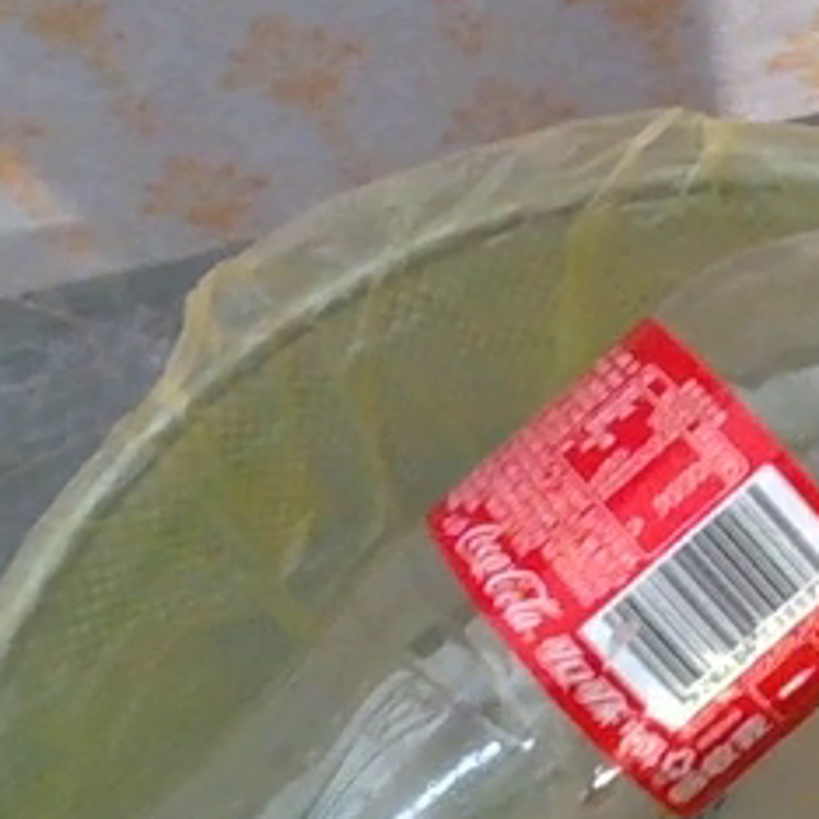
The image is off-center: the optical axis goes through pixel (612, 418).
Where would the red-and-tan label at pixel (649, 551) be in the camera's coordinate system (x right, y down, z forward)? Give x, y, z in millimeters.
[5, 17, 181]
